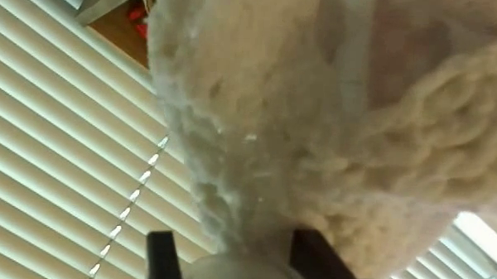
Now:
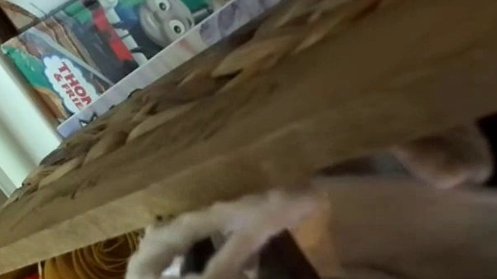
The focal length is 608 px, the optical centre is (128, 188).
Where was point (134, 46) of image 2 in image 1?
out of view
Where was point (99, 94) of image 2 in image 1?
out of view
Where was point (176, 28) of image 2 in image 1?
out of view
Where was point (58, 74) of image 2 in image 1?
out of view
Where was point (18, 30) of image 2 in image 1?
out of view
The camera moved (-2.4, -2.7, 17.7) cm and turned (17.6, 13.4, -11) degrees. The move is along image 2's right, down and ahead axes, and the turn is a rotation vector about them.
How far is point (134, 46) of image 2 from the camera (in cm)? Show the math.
In image 1: out of view, so can't triangulate
Estimated depth ≈ 28.1 cm
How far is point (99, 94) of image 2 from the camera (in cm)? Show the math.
In image 1: out of view, so can't triangulate
Estimated depth ≈ 31.6 cm
